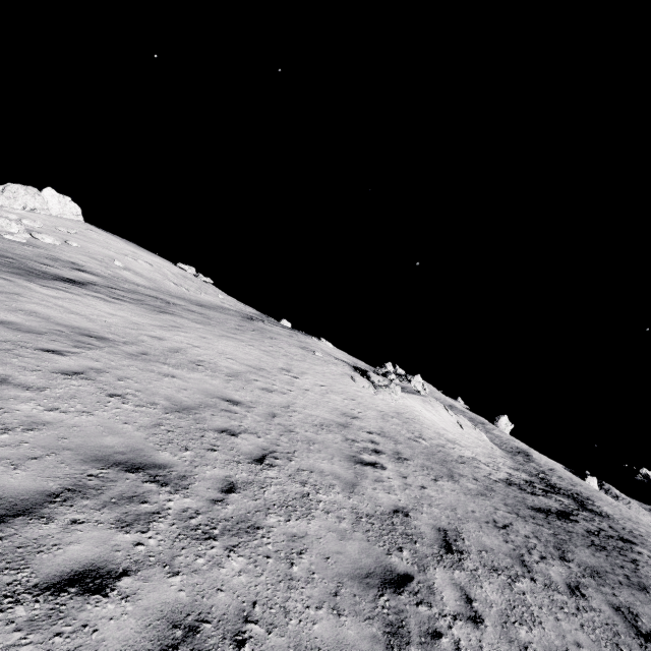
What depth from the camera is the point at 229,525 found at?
441cm

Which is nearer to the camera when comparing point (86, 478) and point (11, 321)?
point (86, 478)

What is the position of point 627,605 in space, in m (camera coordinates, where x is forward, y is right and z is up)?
(7.37, 6.83, -6.35)

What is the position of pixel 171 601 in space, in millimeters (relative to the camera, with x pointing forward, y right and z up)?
(3068, -1453, -2603)

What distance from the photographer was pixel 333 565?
454 centimetres

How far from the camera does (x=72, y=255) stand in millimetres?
17266

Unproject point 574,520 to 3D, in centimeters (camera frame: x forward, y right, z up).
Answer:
(1320, 1008, -790)

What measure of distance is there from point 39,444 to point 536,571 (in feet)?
31.7

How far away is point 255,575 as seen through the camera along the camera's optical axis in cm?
380

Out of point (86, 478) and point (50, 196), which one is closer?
point (86, 478)

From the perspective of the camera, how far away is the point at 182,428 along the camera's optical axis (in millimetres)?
6367

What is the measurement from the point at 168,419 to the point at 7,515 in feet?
10.7

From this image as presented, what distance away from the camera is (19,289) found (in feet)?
32.4

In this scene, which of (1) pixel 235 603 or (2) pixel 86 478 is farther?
(2) pixel 86 478

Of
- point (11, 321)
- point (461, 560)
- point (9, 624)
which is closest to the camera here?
point (9, 624)

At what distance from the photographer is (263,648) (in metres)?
3.02

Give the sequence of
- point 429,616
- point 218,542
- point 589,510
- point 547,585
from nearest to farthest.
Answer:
1. point 218,542
2. point 429,616
3. point 547,585
4. point 589,510

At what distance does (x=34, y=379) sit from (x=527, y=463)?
31.7m

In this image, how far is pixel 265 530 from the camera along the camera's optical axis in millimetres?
4637

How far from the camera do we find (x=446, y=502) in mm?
8766

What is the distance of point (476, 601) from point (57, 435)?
6.82m

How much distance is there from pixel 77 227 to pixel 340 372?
68.9 feet

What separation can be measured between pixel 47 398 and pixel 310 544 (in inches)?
191
